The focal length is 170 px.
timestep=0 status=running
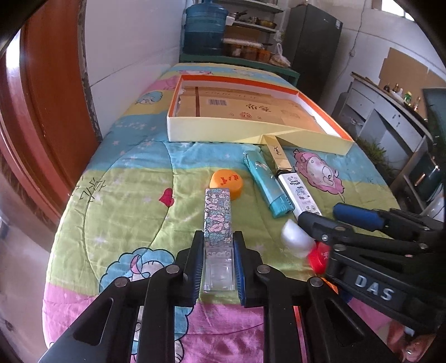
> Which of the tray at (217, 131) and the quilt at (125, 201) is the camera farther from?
The tray.
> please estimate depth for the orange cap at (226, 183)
15.3 centimeters.
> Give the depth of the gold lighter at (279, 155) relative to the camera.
18.2 centimeters.
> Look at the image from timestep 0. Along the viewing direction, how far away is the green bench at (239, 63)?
86.1 centimeters.
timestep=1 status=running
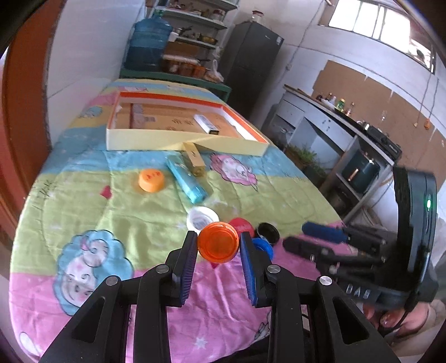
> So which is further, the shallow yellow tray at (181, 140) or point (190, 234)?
The shallow yellow tray at (181, 140).
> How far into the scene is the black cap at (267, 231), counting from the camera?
18.5 centimeters.
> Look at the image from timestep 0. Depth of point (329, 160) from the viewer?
22.1 centimeters.
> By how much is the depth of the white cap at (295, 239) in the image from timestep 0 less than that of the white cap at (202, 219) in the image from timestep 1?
5.1 centimeters.
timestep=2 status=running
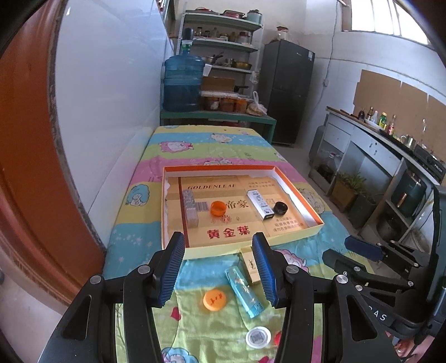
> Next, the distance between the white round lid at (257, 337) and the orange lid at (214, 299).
8.1 centimeters.
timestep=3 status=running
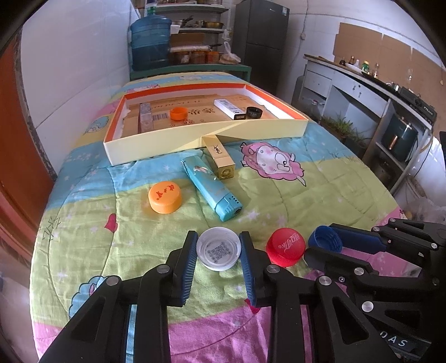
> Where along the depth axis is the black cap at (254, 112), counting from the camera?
28.2 centimeters.
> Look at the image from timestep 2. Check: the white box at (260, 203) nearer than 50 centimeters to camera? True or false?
True.
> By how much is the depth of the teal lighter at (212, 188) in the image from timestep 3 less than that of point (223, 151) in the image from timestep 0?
4.3 centimeters.
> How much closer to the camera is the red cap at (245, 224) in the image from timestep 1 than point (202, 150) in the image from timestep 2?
38.6 centimeters.
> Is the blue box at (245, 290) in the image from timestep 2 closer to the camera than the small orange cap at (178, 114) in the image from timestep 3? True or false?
True.
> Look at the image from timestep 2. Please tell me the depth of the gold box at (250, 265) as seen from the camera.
23.3 centimeters.
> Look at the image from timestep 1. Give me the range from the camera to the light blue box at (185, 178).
20.3 centimeters.
